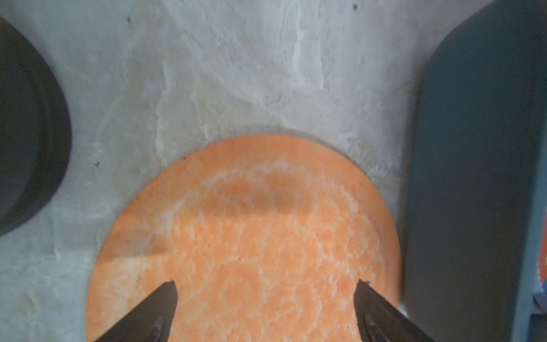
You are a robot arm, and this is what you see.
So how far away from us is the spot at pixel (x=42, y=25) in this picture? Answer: 95 mm
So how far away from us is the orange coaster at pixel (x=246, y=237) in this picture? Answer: 117 mm
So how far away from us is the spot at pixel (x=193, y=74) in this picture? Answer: 110 mm
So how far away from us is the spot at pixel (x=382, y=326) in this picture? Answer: 71 mm
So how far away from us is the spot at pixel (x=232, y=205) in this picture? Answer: 113 mm
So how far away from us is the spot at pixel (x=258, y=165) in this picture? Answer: 113 mm
